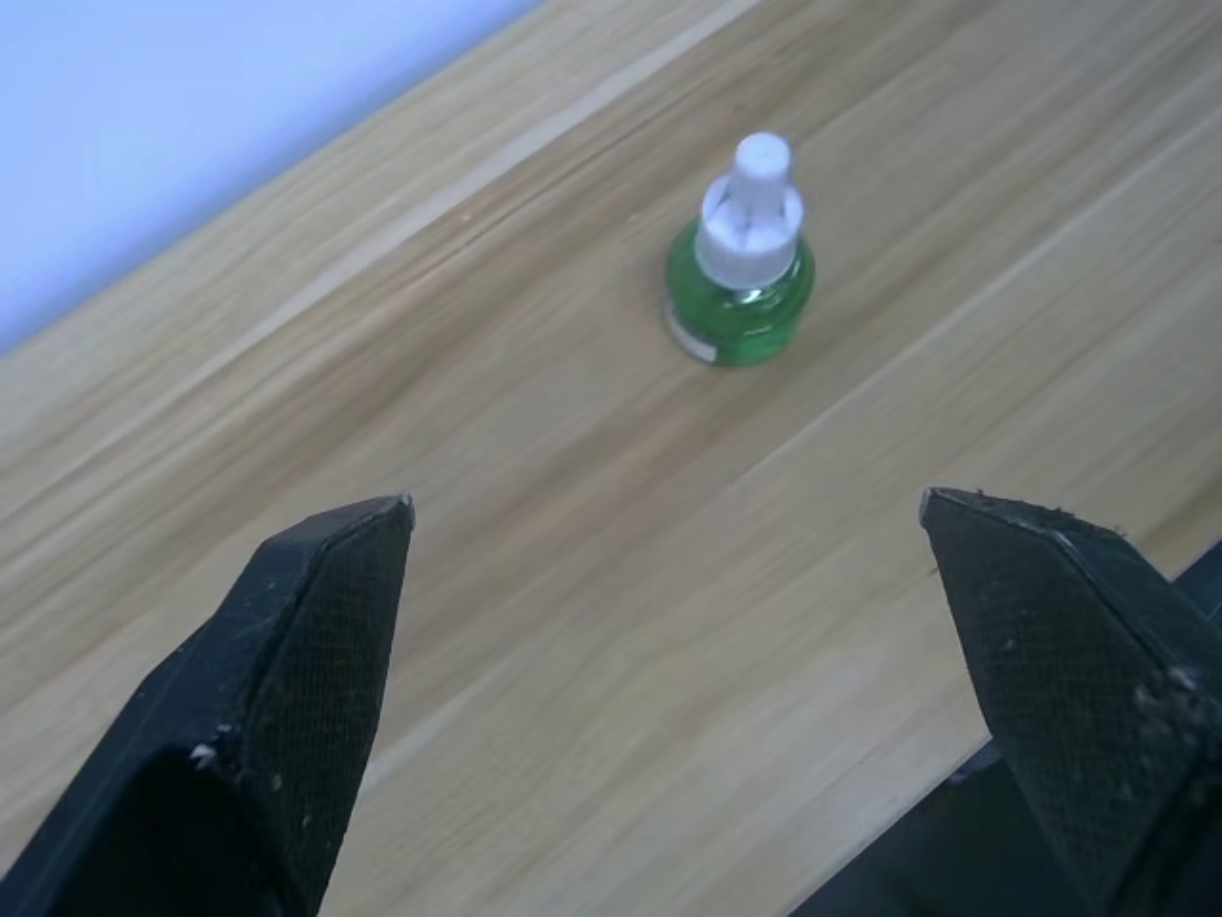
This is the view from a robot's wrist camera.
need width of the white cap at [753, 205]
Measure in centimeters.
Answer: My estimate is 2.7 centimeters.
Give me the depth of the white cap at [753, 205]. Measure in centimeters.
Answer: 18.2 centimeters or so.
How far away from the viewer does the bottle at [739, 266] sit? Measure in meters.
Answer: It's 0.201 meters away.
